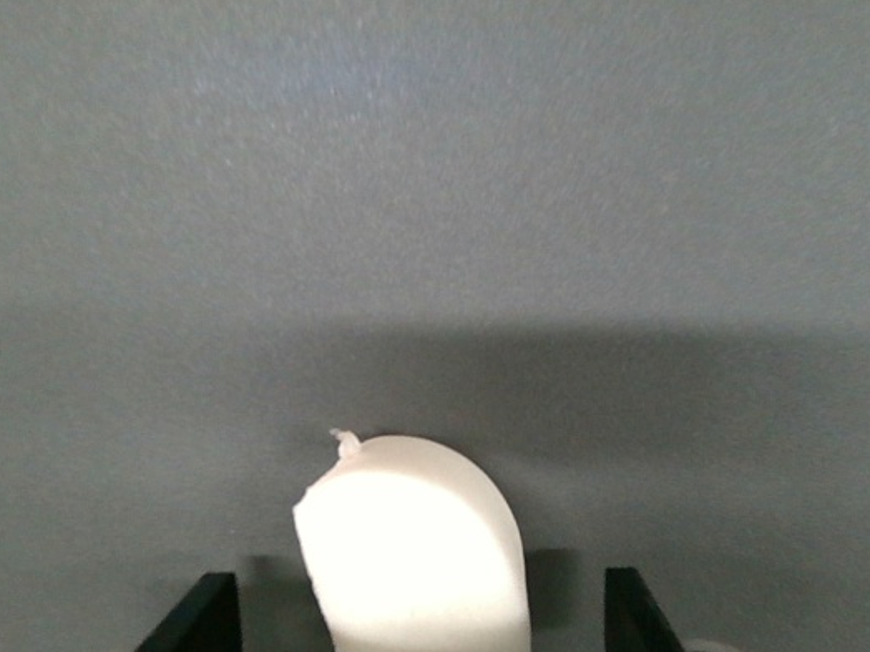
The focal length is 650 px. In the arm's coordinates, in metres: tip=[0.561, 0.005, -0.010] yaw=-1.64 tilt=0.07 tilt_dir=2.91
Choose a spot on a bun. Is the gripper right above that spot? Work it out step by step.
Bun: at (419, 588)
Where the gripper would land: (424, 613)
Error right in the picture ≈ 0.002 m
Error up in the picture ≈ 0.025 m
Picture right, in the arm's axes = (cos(yaw), sin(yaw)) = (cos(-1.64), sin(-1.64)) = (-0.069, -0.998)
Picture up, in the arm's axes = (-sin(yaw), cos(yaw)) = (0.998, -0.069)
Move = error right × picture right + error up × picture up = 0.002 × (-0.069, -0.998) + 0.025 × (0.998, -0.069) = (0.025, -0.004) m
New position = tip + move = (0.561, 0.005) + (0.025, -0.004) = (0.586, 0.001) m
Length of the move = √(0.025² + (-0.004)²) = 0.025 m
Lined up (within 0.02 m)? 0.025 ≥ 0.02, so no
